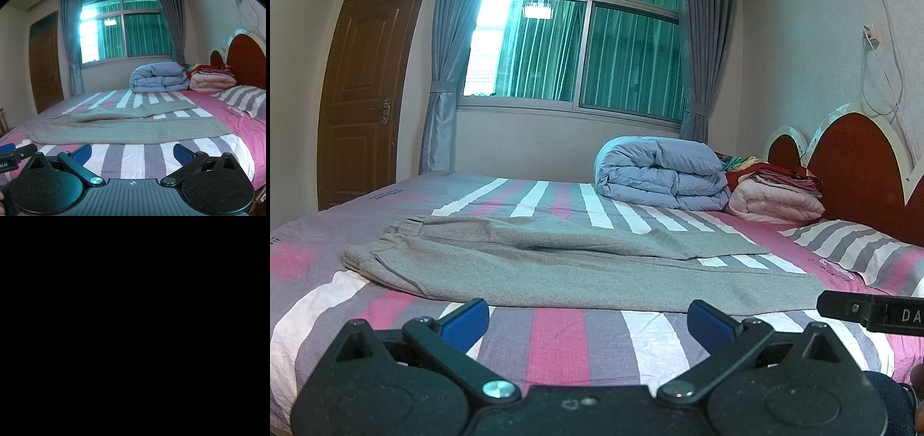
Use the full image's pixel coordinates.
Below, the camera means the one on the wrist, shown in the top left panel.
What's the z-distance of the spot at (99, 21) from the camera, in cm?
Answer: Around 167.8 cm
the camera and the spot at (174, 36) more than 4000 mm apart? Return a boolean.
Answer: False
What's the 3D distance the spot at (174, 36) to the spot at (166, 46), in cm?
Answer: Around 25.0 cm
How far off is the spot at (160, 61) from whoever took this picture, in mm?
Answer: Around 1844 mm
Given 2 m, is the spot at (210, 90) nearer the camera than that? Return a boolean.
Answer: True
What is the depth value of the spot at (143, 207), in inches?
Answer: Around 1.6 in
